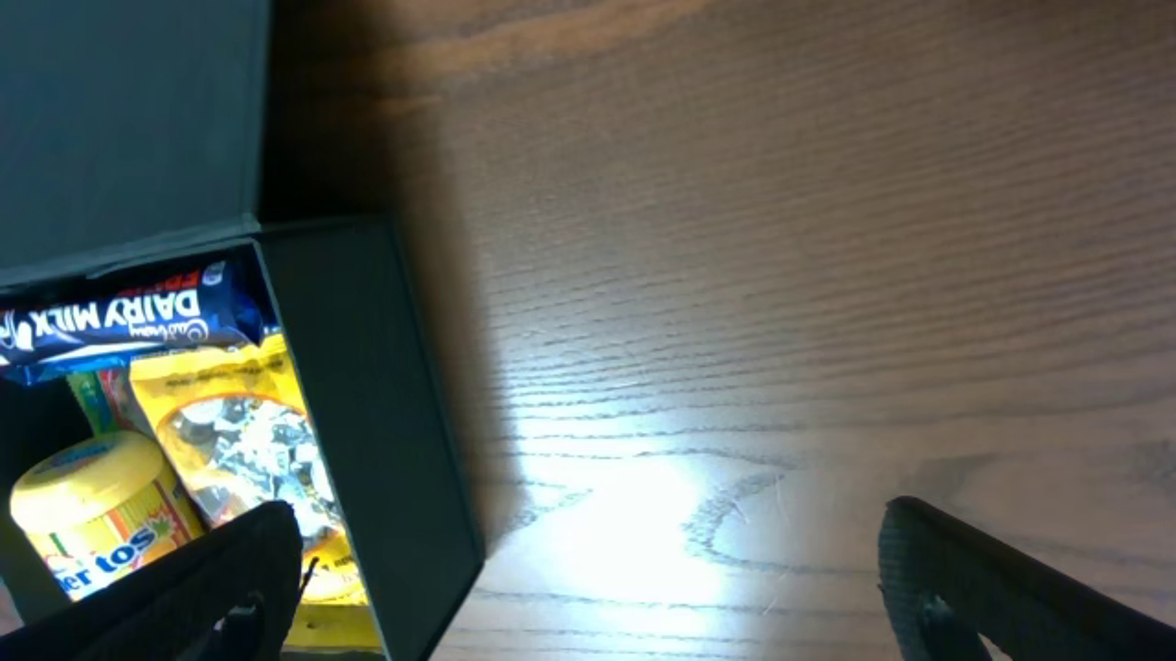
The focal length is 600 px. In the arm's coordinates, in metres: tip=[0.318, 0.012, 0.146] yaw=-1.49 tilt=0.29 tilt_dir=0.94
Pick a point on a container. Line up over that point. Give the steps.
Container: at (103, 515)
Where the gripper would land: (670, 323)
Gap right in the image: about -0.246 m
Gap up in the image: about -0.089 m
Image right, in the arm's axes = (cos(yaw), sin(yaw)) = (cos(-1.49), sin(-1.49)) = (0.081, -0.997)
Image up, in the arm's axes = (-sin(yaw), cos(yaw)) = (0.997, 0.081)
Move = gap right * image right + gap up * image up = -0.246 * (0.081, -0.997) + (-0.089) * (0.997, 0.081) = (-0.109, 0.238) m
Goal = tip + move = (0.318, 0.012) + (-0.109, 0.238) = (0.209, 0.250) m
Length of the move = sqrt((-0.109)^2 + 0.238^2) = 0.262 m
Lined up before moving (within 0.02 m)? 0.262 >= 0.02, so no
